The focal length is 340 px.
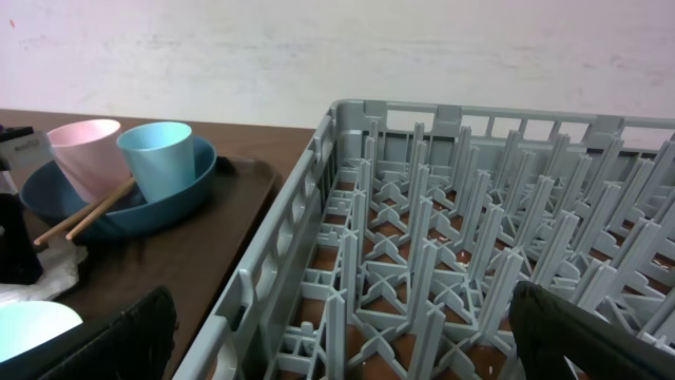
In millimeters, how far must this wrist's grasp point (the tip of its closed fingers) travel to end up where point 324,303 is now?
204

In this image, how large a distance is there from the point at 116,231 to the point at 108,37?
0.434 m

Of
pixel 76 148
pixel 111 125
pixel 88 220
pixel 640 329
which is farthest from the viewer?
pixel 111 125

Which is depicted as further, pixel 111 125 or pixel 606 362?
pixel 111 125

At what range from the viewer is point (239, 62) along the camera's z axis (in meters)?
0.579

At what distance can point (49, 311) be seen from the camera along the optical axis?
22.7 centimetres

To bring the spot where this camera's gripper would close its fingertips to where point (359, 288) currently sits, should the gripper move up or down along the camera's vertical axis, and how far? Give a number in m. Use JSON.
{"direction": "down", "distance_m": 0.049}

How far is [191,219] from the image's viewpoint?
0.391 meters

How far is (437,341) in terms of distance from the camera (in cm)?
18.8

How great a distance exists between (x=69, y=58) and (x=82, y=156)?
1.311ft

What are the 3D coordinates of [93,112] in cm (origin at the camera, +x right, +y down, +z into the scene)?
(-47.8, -15.1, 67.2)

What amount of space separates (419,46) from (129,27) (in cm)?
48.6

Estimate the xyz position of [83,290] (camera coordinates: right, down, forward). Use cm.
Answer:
(-22.1, 9.0, 29.9)

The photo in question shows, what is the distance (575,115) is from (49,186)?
0.633 m

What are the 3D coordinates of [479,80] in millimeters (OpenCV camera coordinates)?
(228, -169, 535)

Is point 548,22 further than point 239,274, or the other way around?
point 548,22

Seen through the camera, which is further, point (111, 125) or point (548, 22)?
point (548, 22)

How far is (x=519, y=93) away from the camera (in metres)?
0.534

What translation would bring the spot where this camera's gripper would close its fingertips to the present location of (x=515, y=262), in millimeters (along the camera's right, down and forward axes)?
(115, 12, 121)

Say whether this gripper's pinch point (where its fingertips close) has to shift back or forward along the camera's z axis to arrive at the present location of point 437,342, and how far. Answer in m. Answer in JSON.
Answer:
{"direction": "forward", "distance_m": 0.094}

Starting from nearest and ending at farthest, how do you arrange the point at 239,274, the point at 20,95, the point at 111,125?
the point at 239,274 < the point at 111,125 < the point at 20,95

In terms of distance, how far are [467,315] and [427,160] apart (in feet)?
0.818

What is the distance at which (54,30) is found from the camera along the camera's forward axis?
600 millimetres

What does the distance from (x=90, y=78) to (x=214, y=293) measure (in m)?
0.573

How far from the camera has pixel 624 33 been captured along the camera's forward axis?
0.476 metres

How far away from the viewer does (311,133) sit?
1.960ft

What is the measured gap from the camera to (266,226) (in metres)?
0.225
